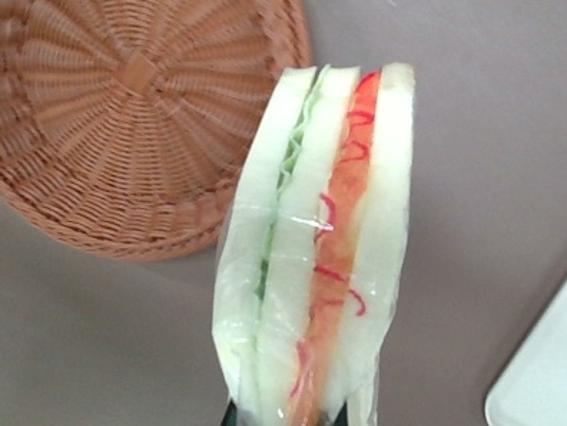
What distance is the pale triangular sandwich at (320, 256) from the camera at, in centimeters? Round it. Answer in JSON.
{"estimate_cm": 14}
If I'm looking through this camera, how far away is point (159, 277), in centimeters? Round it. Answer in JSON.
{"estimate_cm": 53}
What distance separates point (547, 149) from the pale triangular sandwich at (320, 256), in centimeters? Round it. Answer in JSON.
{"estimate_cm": 37}
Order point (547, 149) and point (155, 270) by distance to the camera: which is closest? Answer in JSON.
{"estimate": "point (547, 149)"}
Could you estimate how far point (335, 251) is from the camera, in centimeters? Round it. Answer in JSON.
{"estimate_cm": 14}
